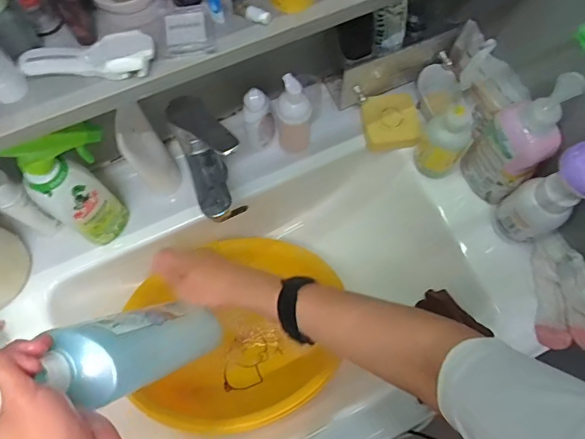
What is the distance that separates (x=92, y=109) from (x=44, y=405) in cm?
22.8

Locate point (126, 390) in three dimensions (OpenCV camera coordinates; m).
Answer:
(-0.128, 0.131, 0.348)

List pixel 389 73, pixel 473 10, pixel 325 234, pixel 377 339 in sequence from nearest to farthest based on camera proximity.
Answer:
pixel 377 339 → pixel 473 10 → pixel 389 73 → pixel 325 234

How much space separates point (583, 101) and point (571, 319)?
0.291 metres

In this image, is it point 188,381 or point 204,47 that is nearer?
point 204,47

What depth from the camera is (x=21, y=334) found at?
0.608 meters

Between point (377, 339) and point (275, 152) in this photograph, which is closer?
point (377, 339)

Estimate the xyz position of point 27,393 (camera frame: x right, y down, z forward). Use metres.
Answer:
(-0.167, 0.110, 0.288)

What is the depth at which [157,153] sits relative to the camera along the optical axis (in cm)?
59.0

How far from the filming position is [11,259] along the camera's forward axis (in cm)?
62.1

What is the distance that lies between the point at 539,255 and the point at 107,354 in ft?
1.846

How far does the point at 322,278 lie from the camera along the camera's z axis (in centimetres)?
65.9

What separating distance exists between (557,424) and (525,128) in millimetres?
373

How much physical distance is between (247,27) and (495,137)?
35.5cm

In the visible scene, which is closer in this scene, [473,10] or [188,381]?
[473,10]

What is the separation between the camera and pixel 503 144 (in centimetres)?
55.9

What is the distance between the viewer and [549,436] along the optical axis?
26.2 cm

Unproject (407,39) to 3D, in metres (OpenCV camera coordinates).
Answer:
(0.160, -0.250, 0.619)

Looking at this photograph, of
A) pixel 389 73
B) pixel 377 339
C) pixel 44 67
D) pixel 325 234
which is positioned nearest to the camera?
pixel 44 67

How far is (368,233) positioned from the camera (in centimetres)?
76.8

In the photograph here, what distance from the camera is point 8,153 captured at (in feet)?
1.467

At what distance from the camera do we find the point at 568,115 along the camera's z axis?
1.780 ft

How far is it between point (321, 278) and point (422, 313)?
273 millimetres
